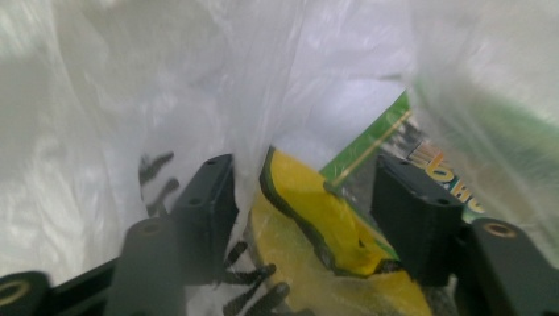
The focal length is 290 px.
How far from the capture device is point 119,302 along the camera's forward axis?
0.047 metres

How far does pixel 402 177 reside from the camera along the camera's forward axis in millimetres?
79

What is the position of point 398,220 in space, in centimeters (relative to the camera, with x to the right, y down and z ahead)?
(3.3, 1.7, 7.9)

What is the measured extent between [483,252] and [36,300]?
0.272ft

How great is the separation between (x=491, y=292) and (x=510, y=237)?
1.6 cm

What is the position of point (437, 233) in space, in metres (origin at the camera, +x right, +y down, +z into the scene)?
(0.037, 0.018, 0.066)

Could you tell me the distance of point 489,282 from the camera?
0.051 meters

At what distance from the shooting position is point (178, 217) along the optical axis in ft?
0.226

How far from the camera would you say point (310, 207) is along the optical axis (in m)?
0.110

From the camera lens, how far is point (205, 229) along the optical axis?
2.78 inches

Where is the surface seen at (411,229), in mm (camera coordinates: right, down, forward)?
(34, 18, 73)

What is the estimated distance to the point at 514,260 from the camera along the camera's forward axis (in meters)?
0.053

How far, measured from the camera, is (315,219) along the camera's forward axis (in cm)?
10.8

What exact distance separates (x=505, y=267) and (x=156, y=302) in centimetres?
6.2

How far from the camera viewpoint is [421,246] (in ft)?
0.227
